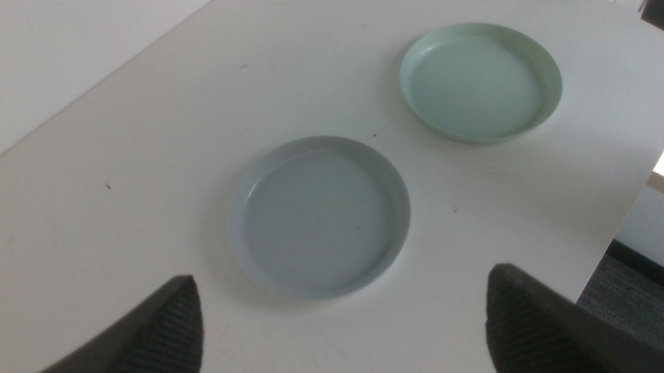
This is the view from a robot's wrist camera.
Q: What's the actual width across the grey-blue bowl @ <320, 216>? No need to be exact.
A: 19 cm
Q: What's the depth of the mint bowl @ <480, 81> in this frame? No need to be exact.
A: 59 cm
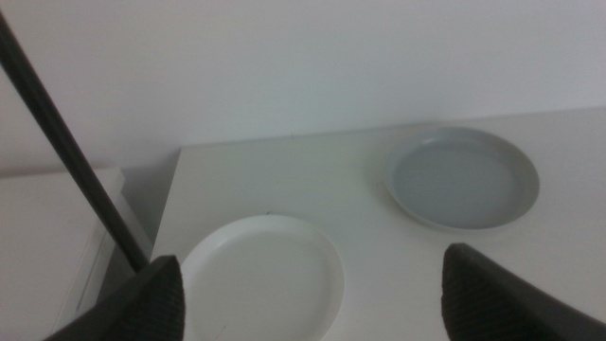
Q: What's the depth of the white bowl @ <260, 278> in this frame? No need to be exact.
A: 48 cm
